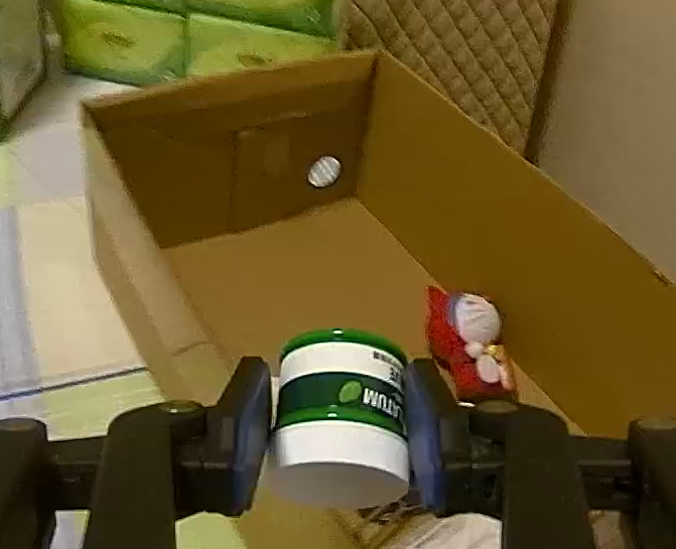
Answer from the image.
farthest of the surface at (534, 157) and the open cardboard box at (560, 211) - the surface at (534, 157)
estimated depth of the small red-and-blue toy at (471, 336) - 427 mm
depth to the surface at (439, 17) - 841 mm
